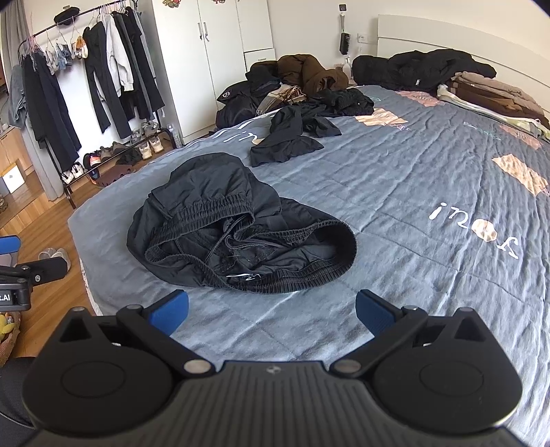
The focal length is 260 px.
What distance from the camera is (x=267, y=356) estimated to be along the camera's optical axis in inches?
9.80

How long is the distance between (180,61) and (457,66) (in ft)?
5.992

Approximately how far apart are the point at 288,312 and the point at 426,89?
4.383 ft

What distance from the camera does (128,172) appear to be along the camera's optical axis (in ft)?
5.481

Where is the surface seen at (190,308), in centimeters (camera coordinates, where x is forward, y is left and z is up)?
(30.2, 10.5, -9.9)

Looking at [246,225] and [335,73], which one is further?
[335,73]

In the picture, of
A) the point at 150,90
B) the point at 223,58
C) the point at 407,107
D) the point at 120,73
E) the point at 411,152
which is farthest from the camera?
the point at 223,58

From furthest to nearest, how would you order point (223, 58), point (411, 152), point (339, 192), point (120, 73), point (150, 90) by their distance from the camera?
1. point (223, 58)
2. point (150, 90)
3. point (120, 73)
4. point (411, 152)
5. point (339, 192)

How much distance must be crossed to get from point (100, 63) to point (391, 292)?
6.910ft

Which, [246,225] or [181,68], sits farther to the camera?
[181,68]

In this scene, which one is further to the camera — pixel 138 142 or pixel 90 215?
pixel 138 142

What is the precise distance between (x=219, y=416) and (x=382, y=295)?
11.39 inches

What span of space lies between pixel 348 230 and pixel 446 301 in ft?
0.531

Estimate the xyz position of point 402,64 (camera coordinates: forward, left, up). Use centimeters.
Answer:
(102.0, -68.9, 88.8)

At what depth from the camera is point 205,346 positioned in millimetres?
264

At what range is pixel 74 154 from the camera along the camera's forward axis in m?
1.362

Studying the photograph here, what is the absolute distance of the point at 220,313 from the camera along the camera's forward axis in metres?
0.295

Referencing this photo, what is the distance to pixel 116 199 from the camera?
53.0cm

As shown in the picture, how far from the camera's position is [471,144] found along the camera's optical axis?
0.580 metres

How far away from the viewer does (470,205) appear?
38.7cm

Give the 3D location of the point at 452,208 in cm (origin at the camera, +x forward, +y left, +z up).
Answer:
(38.6, -33.3, 4.1)

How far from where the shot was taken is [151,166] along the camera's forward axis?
2.062 ft
